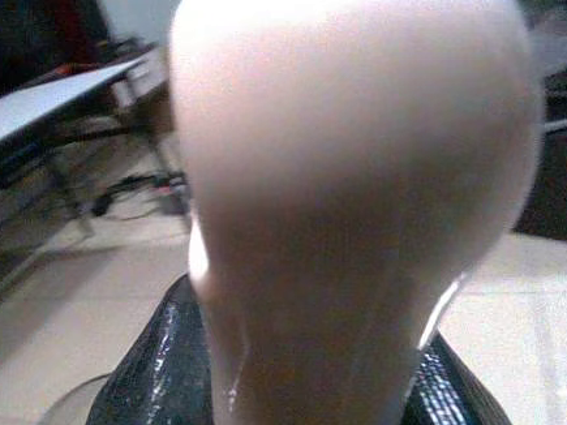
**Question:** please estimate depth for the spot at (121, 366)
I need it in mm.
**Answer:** 76 millimeters

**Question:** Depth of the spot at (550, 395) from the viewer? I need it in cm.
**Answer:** 96.6 centimeters

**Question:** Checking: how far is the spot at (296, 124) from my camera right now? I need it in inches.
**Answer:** 1.8 inches

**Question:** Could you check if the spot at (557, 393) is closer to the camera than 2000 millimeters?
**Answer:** yes

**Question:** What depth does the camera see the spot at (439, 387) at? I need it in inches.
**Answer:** 2.4 inches

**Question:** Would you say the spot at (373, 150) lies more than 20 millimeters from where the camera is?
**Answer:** yes

